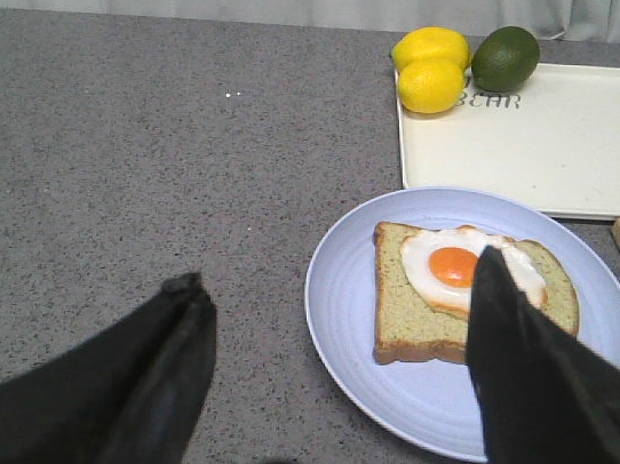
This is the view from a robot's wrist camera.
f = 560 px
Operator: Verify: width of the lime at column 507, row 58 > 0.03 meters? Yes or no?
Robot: Yes.
